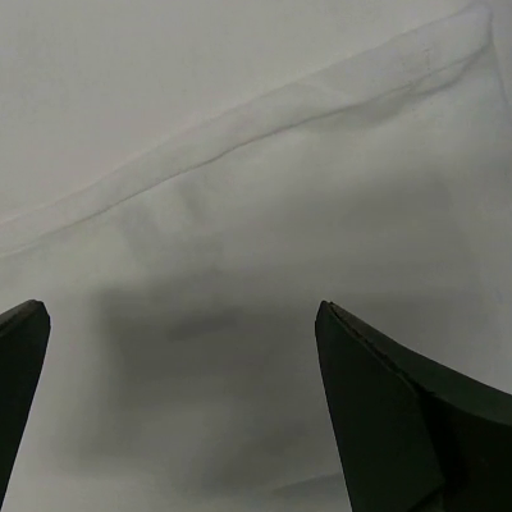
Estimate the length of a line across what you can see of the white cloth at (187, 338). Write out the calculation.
Physical size ≈ 12.7 cm
Opposite edges: (129, 167), (240, 494)
Apparent size = √((240 − 129)² + (494 − 167)²) = 345 px
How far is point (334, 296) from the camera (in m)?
0.171
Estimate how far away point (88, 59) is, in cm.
16.8
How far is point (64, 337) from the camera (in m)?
0.186
